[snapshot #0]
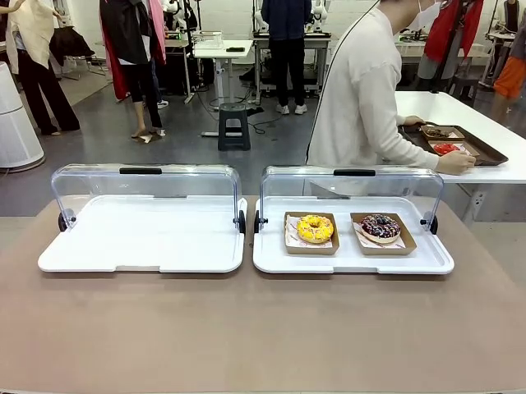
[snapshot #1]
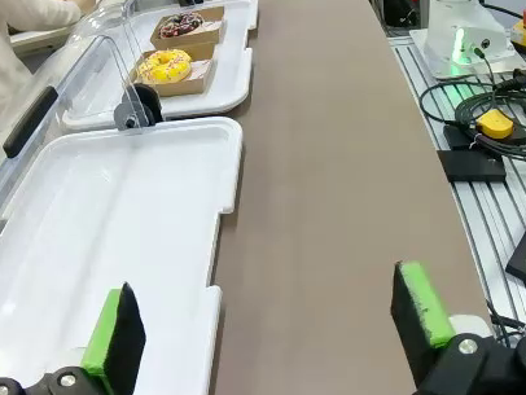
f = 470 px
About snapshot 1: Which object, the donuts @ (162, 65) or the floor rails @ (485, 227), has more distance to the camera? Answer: the donuts
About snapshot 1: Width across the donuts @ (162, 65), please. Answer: 0.095 m
